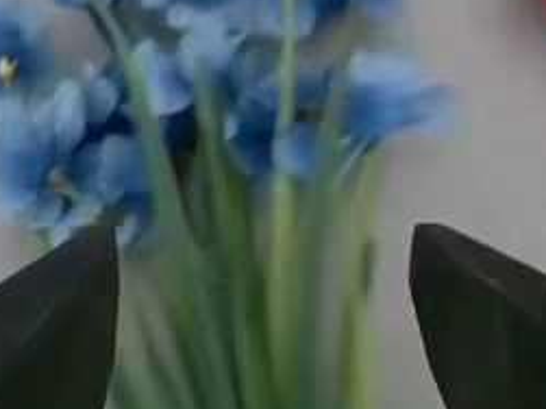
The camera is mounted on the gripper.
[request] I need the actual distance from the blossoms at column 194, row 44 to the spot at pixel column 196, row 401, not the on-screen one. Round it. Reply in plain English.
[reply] Roughly 3 inches in a straight line.
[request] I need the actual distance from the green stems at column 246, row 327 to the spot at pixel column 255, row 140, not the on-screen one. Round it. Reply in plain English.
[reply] Roughly 2 inches in a straight line.
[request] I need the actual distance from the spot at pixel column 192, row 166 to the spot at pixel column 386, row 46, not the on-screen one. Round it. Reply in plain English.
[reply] Roughly 3 inches in a straight line.
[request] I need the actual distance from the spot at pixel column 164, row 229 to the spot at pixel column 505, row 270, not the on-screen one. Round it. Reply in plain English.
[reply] Roughly 4 inches in a straight line.
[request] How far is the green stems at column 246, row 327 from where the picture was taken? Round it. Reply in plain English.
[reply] I'd estimate 7 inches.
